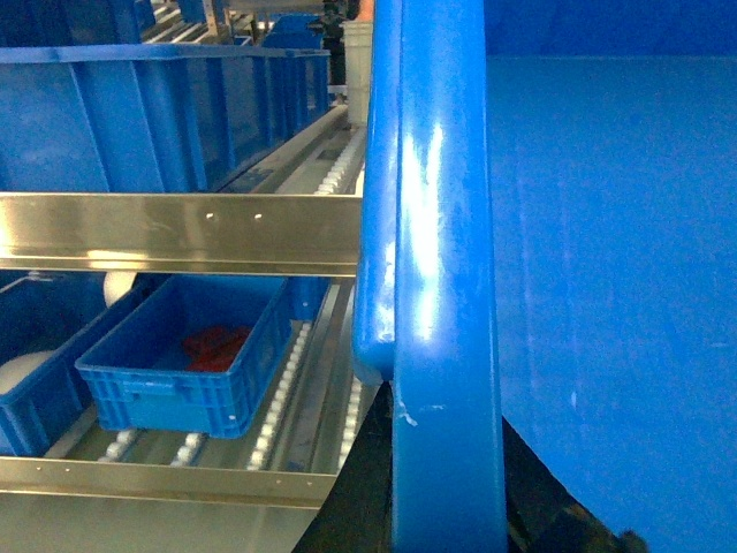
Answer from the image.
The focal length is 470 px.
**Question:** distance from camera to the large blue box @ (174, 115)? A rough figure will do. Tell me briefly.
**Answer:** Depth: 0.49m.

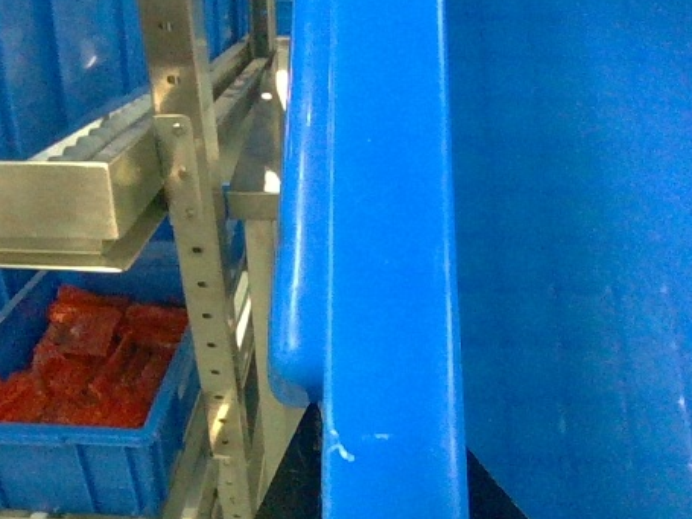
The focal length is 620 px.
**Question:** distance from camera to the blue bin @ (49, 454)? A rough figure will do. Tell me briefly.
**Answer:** Depth: 0.79m.

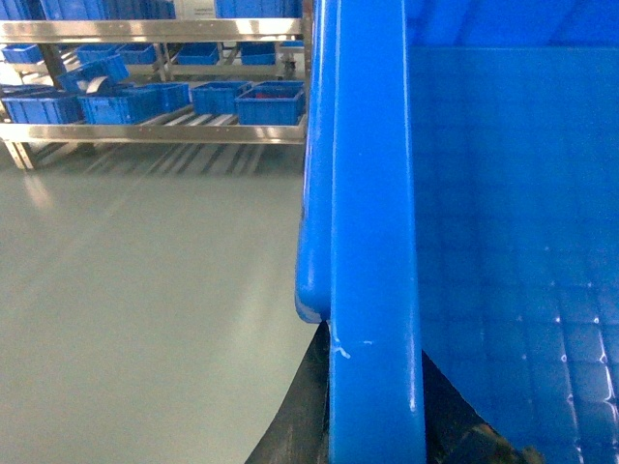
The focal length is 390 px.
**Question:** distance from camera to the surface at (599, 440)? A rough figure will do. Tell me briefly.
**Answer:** Depth: 0.20m.

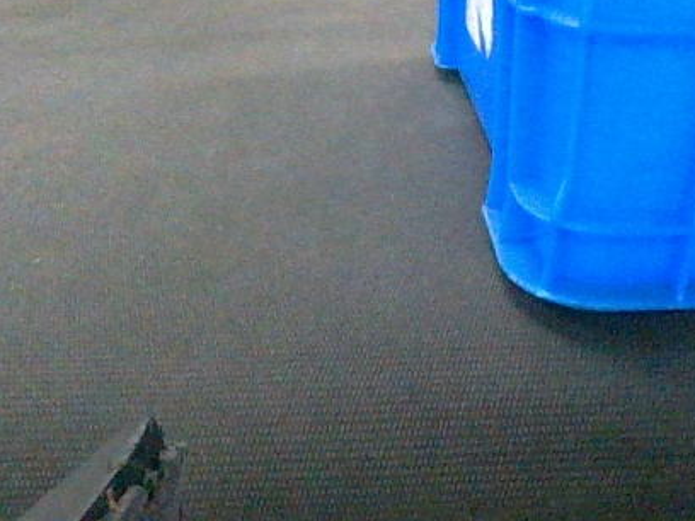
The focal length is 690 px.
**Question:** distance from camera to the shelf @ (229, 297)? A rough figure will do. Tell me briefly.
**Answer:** Depth: 0.25m.

